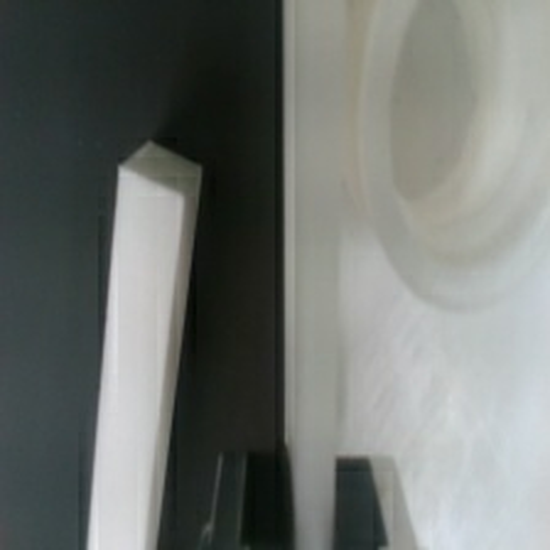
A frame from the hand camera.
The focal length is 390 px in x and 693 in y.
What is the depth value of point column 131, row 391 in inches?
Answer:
5.2 inches
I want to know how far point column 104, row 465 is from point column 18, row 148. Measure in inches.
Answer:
3.0 inches
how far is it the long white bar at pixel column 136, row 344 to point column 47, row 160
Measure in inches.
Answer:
2.3 inches
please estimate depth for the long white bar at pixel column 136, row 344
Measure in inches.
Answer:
5.1 inches
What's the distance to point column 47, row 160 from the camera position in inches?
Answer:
5.8 inches
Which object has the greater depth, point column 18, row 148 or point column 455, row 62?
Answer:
point column 18, row 148
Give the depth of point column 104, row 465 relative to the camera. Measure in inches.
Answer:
5.3 inches
